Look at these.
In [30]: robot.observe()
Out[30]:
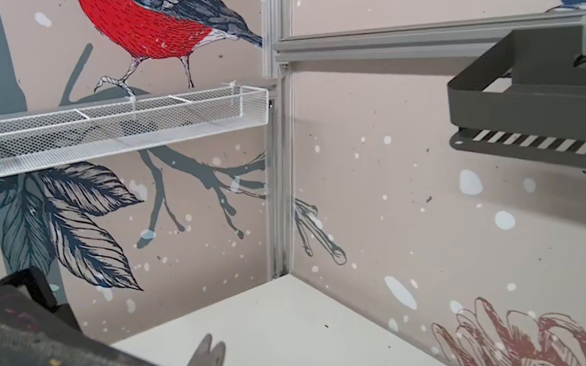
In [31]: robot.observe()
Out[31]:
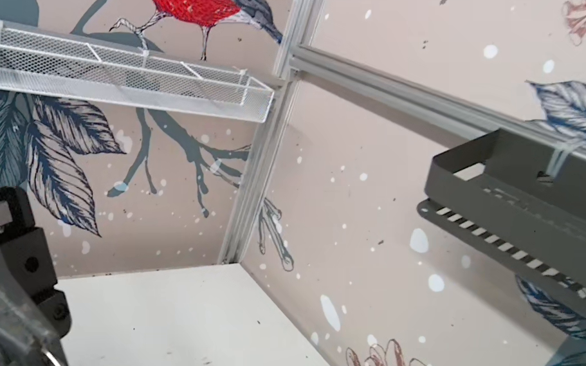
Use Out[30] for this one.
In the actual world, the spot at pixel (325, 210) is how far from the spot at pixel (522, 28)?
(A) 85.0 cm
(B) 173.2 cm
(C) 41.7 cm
C
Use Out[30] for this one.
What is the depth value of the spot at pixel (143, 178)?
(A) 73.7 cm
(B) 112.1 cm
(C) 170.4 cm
A
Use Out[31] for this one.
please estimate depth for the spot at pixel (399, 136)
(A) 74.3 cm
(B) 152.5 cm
A
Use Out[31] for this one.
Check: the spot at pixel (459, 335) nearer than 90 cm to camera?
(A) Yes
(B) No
A
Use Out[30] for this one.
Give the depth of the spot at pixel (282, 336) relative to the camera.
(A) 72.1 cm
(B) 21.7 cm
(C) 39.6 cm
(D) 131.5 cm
A
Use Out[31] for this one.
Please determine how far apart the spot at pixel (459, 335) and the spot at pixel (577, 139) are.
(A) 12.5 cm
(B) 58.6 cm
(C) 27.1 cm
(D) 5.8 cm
C
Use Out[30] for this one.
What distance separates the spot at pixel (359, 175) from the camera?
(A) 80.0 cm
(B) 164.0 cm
A
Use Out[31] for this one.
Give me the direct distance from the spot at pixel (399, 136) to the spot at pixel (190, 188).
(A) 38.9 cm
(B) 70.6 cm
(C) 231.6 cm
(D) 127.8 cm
A
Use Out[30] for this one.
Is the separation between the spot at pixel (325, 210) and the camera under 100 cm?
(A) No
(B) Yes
B
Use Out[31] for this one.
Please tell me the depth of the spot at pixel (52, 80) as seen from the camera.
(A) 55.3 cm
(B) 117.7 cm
A
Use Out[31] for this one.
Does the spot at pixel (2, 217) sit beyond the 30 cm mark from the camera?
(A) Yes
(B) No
B
